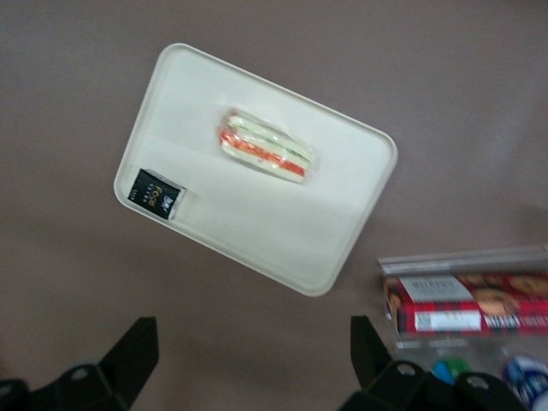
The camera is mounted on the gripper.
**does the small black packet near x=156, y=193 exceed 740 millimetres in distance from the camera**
No.

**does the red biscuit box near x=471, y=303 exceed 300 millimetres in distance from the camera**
Yes.

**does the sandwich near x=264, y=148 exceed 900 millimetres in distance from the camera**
No.

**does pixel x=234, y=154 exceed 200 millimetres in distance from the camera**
Yes.

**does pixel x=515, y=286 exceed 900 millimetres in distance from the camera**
No.

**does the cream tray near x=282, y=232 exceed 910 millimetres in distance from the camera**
No.

